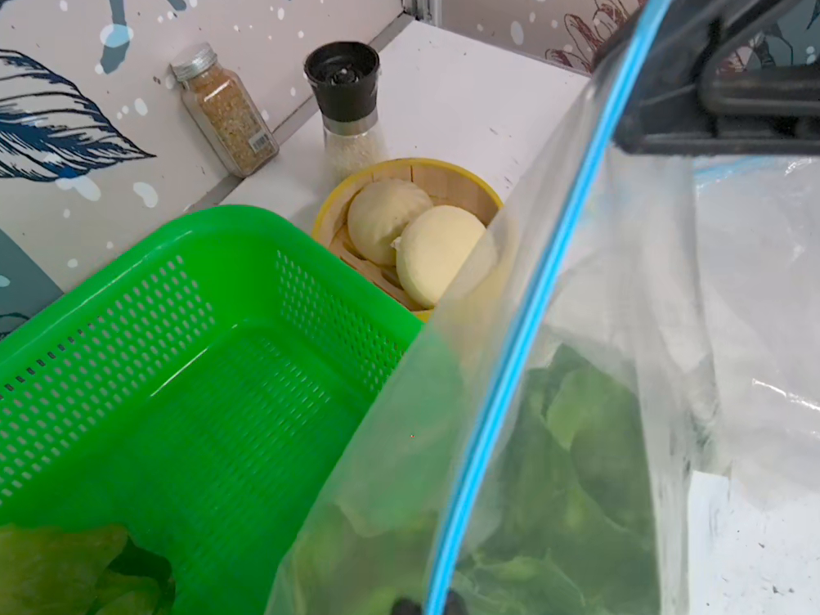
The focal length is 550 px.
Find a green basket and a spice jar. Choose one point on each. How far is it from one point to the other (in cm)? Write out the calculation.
Green basket: pixel (168, 408), depth ≈ 42.7 cm
Spice jar: pixel (217, 98), depth ≈ 52.6 cm
Gap across the image ≈ 26.0 cm
Depth gap = 52.6 − 42.7 = 9.9 cm
Distance = √(gap across the image² + depth gap²) = √(26.0² + 9.9²) = 27.8 cm
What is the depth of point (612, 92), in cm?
8.1
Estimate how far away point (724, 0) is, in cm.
8.0
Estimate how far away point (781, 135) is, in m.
0.093
